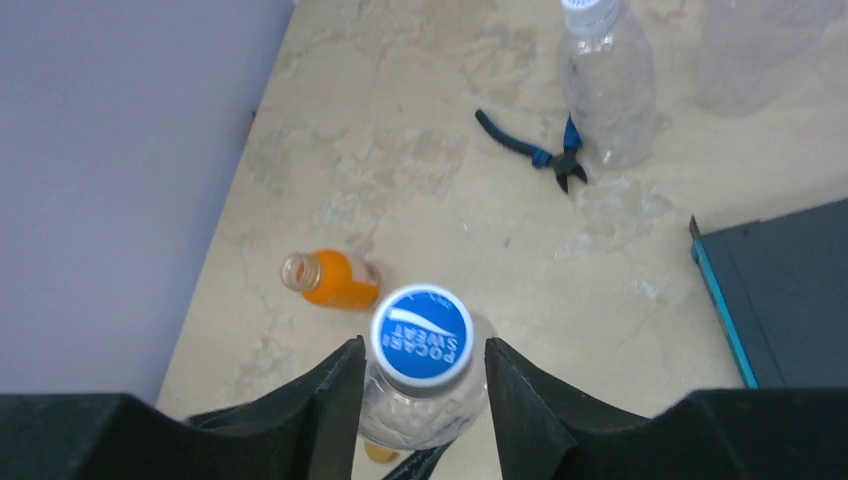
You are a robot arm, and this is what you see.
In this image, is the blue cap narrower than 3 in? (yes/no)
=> yes
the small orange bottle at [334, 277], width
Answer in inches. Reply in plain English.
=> Side to side, the width of the small orange bottle at [334, 277] is about 2.3 in.
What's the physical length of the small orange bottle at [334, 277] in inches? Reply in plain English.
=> The longest measurement of the small orange bottle at [334, 277] is around 4.4 in.
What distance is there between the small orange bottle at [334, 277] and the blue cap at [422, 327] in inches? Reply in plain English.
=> Measured in 3D, the distance from the small orange bottle at [334, 277] to the blue cap at [422, 327] is 13.4 in.
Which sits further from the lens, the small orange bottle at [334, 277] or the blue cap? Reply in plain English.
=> Between the blue cap and the small orange bottle at [334, 277], the object deeper in the scene is the small orange bottle.
